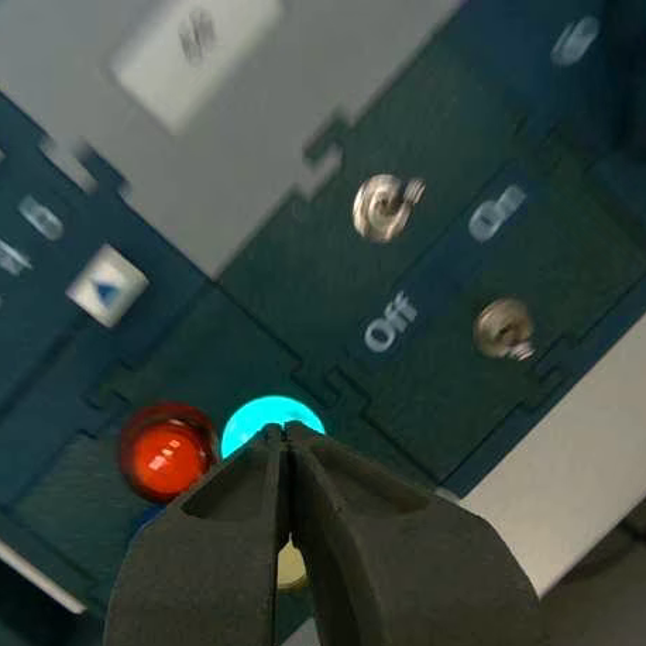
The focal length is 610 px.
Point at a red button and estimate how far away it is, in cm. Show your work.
Location: (168, 447)
Edges: (126, 478), (205, 419)
Span in the image = sqrt((205 - 126)^2 + (478 - 419)^2) = 99 px
Actual span: about 3.0 cm
Depth = focal length * actual span / span in the image = 610 * 3.0 / 99 = 18.5 cm
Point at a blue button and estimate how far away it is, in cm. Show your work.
Location: (268, 409)
Edges: (223, 433), (310, 409)
Span in the image = sqrt((310 - 223)^2 + (433 - 409)^2) = 90 px
Actual span: about 2.8 cm
Depth = focal length * actual span / span in the image = 610 * 2.8 / 90 = 19.0 cm
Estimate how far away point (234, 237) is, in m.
0.18
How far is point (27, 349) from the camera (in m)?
0.19
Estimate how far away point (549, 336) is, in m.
0.19
